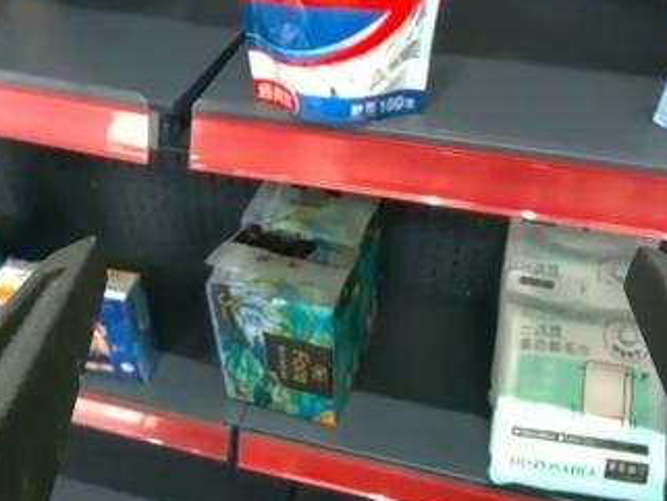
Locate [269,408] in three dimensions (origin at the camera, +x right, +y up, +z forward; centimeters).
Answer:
(-7.1, -17.7, 75.5)

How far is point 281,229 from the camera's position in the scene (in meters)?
0.70

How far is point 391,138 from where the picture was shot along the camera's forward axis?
0.48 metres

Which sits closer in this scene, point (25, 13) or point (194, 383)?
point (25, 13)

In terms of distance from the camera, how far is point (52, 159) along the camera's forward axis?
89.0cm

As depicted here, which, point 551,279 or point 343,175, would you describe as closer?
point 343,175

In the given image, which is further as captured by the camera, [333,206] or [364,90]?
[333,206]

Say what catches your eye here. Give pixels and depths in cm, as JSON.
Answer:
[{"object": "teal box", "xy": [287, 319], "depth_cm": 65.5}, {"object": "white-green pack", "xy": [582, 381], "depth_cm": 71.1}]

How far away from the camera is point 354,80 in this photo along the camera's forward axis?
1.545ft

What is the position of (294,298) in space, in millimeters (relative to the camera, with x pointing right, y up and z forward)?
(-36, -46, 641)

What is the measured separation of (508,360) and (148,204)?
1.611 feet

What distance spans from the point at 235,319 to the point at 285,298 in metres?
0.07

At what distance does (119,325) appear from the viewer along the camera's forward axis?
718 millimetres

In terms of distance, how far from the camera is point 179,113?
1.644ft

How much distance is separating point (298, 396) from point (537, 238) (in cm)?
32.7

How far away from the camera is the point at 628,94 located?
526mm

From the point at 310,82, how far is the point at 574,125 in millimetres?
185

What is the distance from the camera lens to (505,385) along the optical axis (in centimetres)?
71.2
